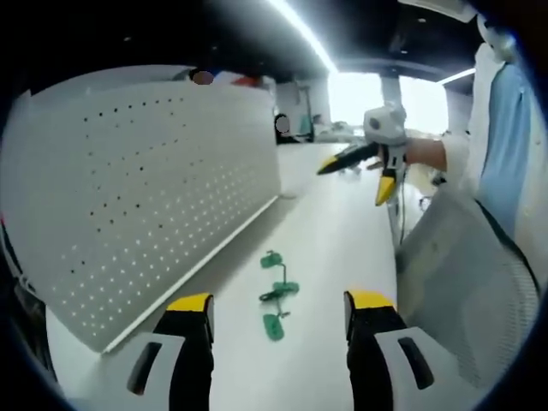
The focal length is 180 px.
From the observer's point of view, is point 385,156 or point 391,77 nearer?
point 385,156

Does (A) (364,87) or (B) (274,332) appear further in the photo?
(A) (364,87)

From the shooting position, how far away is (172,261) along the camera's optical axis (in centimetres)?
29.1

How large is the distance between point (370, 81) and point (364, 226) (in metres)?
5.087

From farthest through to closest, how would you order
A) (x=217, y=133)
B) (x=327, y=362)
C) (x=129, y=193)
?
(x=217, y=133), (x=129, y=193), (x=327, y=362)

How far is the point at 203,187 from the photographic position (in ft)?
1.139

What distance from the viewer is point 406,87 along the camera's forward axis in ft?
9.616

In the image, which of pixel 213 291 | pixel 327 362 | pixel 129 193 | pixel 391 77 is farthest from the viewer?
pixel 391 77

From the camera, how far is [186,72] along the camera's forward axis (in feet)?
6.602

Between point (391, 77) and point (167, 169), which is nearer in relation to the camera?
point (167, 169)

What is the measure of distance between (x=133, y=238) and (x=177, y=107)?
0.774 feet

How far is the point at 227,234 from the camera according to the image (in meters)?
0.431

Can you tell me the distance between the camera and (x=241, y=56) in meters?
2.633

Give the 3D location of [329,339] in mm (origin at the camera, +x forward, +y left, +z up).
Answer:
(195, -71, -177)

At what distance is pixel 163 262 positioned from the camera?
0.899 feet

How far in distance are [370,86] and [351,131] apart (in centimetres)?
194.7

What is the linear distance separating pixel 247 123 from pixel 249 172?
0.134m

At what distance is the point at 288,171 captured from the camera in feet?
3.079

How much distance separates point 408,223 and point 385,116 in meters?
1.978

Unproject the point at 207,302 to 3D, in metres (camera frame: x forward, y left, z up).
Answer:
(0.089, 0.039, -0.053)

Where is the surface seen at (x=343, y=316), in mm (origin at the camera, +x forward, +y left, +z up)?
(225, -100, -159)

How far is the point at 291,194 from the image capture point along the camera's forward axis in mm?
658

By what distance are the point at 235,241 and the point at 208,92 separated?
13.76 inches
